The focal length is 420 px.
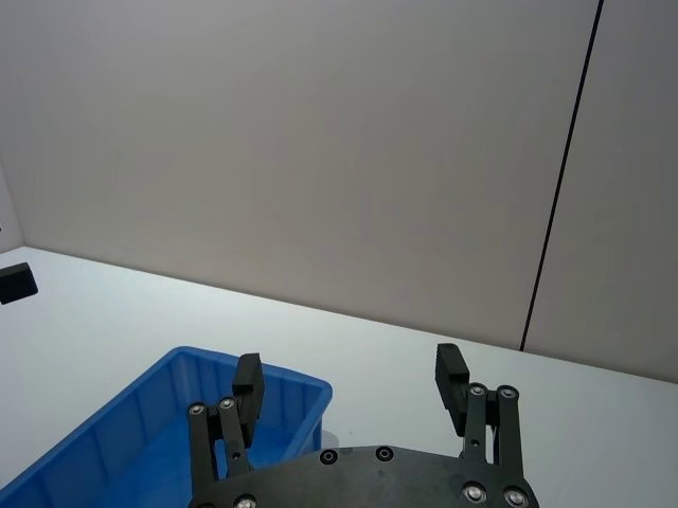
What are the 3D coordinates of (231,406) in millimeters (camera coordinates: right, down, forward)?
(-35, 51, 140)

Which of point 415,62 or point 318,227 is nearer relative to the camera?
point 415,62

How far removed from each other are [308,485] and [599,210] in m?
0.499

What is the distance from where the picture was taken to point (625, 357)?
52.6 centimetres

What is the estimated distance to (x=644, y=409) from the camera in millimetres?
455

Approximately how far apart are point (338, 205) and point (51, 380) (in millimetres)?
418

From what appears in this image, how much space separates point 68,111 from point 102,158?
3.67 inches

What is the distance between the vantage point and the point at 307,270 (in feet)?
2.144

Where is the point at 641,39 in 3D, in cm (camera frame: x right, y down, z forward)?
(29.9, -21.1, 40.6)

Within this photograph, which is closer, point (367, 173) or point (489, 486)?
point (489, 486)

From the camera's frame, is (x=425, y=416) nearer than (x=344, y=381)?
Yes

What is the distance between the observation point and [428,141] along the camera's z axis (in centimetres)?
51.7

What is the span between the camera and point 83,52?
0.646 m

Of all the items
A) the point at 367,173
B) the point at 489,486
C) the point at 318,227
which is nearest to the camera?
the point at 489,486

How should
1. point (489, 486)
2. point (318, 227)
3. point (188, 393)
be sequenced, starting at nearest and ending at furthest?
point (489, 486) < point (188, 393) < point (318, 227)

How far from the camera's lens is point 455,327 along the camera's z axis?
60.0 cm

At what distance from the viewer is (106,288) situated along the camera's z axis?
2.309 feet

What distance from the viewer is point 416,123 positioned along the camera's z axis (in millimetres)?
513

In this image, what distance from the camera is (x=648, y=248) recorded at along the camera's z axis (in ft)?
1.544

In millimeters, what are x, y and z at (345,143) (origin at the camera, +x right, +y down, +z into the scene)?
(12, -148, 555)

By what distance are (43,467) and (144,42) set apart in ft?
1.831

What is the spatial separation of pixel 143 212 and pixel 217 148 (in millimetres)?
207

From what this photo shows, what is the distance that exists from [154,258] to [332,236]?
36.2 cm
